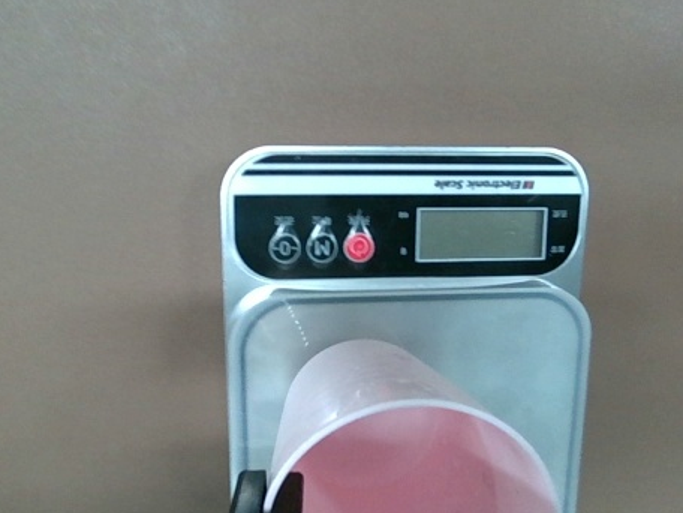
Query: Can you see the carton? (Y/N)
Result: N
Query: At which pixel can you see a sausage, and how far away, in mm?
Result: I can't find the sausage in this picture.
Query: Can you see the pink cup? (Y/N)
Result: Y
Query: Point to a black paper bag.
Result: I'd need a view that shows the black paper bag, and this one doesn't.
